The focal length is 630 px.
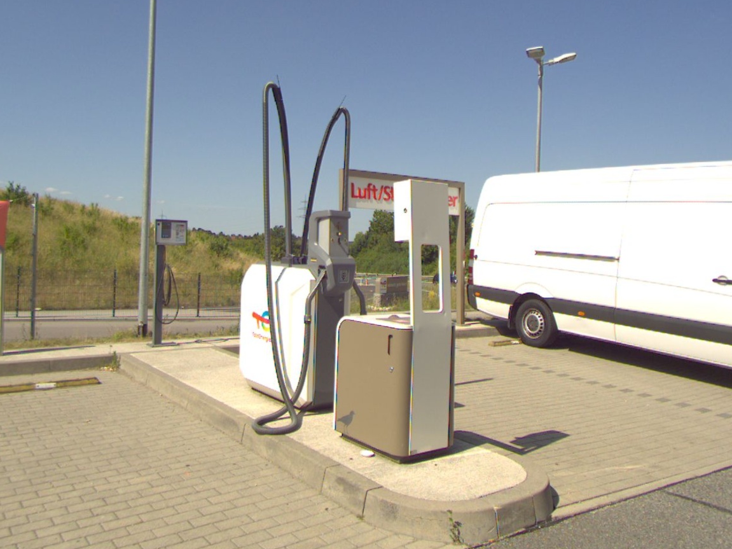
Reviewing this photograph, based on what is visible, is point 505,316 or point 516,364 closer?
point 516,364

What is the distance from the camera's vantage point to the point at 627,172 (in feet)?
28.1

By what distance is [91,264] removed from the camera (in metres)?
29.9

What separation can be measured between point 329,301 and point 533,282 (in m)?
5.57

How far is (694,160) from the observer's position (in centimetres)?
787

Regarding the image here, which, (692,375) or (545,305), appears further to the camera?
(545,305)

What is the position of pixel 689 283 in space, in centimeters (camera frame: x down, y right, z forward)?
(9, 378, 778)

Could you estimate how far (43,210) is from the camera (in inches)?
1521

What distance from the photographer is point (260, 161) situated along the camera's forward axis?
4817 mm

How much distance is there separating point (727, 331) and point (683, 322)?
1.60 feet

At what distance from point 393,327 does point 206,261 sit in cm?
3579

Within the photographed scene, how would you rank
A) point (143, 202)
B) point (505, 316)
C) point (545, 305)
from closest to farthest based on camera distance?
point (143, 202) < point (545, 305) < point (505, 316)

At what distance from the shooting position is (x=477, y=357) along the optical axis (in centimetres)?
835

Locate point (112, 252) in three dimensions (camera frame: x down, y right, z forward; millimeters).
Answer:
(-1122, -13592, 32419)

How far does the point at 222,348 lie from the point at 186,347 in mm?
417

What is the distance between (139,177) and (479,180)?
5.73 metres

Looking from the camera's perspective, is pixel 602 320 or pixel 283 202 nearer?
pixel 283 202

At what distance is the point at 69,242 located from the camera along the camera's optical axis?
31875 millimetres

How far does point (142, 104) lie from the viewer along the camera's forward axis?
7.83 metres

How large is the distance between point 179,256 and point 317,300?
32.3 meters

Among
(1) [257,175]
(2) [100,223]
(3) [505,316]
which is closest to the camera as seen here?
(1) [257,175]

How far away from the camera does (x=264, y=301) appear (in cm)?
482

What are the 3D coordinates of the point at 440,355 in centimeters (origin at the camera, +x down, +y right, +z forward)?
(100, 95, 833)
